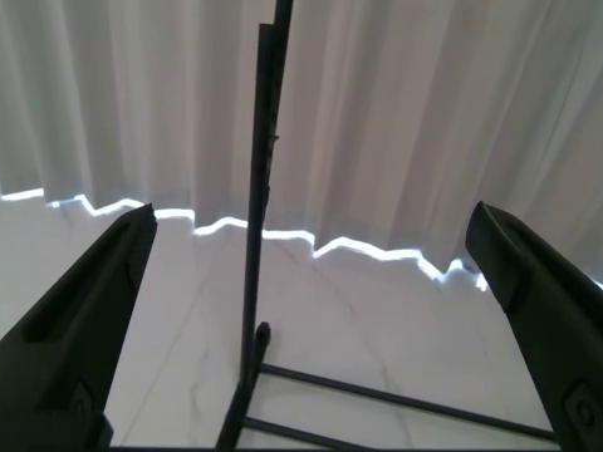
Comparing point 294,214 and point 447,342, the smaller distance from the camera belongs to point 447,342.
The image puts point 63,197 at a depth of 1.4 m.
The 3D distance between point 337,264 and point 294,214 comes to 0.2 m.
Measured point to point, point 447,342 and point 415,220 are 0.4 m apart.
In camera coordinates, point 337,264 has a depth of 1.3 m.
Point 361,275 lies at roughly 1.3 m from the camera.
The depth of point 113,126 is 1.3 m.
The actual distance between point 113,126 and point 63,197 is close to 0.3 m.
